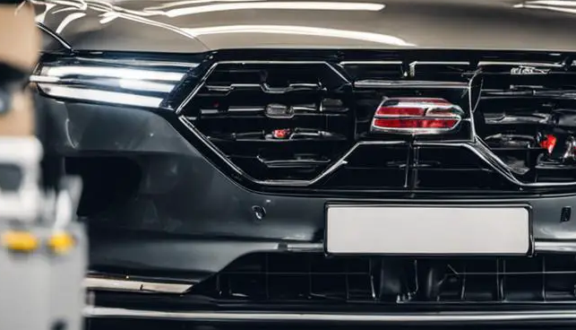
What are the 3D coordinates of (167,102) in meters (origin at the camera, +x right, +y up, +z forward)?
(-0.30, 0.15, 3.71)

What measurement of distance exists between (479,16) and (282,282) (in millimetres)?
924

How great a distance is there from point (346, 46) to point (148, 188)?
625 mm

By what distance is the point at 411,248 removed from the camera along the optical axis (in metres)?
3.73

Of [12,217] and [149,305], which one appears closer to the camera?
[12,217]

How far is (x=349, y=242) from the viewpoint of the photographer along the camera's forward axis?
12.1ft

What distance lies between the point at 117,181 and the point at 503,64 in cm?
105

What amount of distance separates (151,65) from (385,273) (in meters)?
0.79

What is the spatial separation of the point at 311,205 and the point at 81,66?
2.27 feet

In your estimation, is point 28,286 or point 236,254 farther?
point 236,254

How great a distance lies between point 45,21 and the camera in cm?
401

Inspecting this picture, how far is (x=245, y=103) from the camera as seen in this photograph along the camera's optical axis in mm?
3762

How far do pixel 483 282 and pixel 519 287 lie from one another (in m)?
0.10

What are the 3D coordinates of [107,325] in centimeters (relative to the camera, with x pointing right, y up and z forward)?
(-45, -40, 372)

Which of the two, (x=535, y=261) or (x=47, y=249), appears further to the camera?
(x=535, y=261)

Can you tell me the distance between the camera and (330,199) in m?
3.72

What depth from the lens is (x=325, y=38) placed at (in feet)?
12.6

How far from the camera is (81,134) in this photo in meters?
3.73

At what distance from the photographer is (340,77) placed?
3.78 metres

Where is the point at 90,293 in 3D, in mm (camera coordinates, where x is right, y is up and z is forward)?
(-491, -319, 3699)

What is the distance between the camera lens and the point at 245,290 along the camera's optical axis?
375cm
